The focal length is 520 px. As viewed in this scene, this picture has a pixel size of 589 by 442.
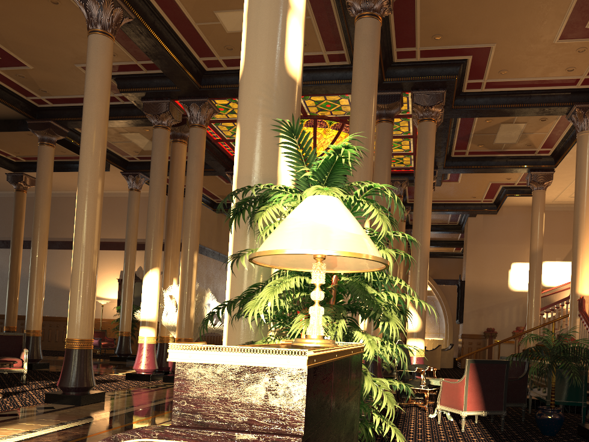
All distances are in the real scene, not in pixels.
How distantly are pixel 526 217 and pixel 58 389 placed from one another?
56.4 feet

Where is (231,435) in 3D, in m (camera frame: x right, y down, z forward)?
(-0.10, 0.36, 0.84)

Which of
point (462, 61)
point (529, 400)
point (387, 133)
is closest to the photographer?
point (529, 400)

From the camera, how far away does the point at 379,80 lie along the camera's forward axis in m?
10.3

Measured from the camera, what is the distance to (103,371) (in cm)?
1250

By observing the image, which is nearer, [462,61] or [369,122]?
[369,122]

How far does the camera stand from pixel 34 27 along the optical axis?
1014 cm

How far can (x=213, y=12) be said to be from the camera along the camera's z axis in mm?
9246

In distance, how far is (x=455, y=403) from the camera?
6127mm

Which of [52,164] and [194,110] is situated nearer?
[194,110]

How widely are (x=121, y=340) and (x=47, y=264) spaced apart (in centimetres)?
723

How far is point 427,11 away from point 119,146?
10114mm

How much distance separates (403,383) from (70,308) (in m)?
6.46

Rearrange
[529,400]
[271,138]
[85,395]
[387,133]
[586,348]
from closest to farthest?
[271,138]
[586,348]
[85,395]
[529,400]
[387,133]

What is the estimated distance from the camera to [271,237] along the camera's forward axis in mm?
1501

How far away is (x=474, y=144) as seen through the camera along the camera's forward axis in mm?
13881

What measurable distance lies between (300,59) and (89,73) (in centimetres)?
608

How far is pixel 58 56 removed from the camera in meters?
11.0

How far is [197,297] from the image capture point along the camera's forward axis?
38.1ft

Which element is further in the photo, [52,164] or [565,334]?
[52,164]

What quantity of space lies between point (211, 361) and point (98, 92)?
319 inches

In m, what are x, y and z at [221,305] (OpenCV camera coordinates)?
(-0.33, 0.38, 2.38)

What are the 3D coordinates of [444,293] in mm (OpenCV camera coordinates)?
(9054, 4291, 30621)
